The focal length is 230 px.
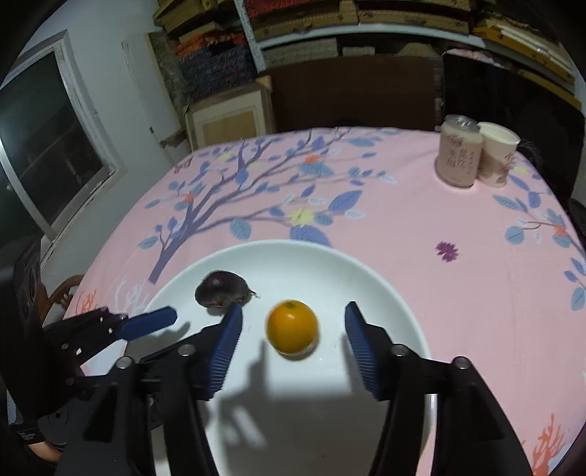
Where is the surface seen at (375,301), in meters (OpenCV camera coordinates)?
(0.059, 0.038, 0.156)

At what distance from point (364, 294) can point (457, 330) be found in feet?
0.302

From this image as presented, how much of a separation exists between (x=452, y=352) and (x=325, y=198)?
0.229 meters

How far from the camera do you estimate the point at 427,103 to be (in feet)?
2.513

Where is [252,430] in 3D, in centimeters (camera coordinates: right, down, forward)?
(-3.2, 13.6, 12.8)

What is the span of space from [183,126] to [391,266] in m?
1.625

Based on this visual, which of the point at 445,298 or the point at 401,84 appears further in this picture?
the point at 401,84

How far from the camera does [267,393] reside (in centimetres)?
14.7

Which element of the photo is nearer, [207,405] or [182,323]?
[207,405]

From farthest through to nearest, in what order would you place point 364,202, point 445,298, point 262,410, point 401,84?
1. point 401,84
2. point 364,202
3. point 445,298
4. point 262,410

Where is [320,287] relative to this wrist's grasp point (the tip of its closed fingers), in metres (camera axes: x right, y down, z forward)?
(0.021, -0.005, 0.058)

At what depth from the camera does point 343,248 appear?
0.755ft

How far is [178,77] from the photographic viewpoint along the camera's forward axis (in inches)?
41.66

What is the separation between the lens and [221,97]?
42.03 inches

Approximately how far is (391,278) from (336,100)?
1074 millimetres

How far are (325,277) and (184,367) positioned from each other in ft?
0.455

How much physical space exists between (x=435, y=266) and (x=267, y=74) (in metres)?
1.234

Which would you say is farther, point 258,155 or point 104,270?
point 258,155

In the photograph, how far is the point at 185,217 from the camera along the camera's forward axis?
1.105 ft

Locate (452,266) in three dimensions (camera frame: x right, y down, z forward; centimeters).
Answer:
(15.7, 1.7, 18.3)

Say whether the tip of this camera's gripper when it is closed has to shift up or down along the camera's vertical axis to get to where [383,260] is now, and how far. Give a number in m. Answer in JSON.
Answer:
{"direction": "up", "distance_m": 0.026}

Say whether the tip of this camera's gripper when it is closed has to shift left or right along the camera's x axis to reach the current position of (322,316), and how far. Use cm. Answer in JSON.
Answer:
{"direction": "right", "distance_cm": 2.1}

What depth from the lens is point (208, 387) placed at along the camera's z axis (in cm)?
6.5

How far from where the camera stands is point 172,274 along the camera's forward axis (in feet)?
0.854

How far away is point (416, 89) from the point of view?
0.744 metres

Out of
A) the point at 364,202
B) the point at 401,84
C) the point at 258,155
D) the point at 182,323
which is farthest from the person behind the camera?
the point at 401,84

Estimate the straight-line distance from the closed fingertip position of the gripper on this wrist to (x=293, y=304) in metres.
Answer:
0.025
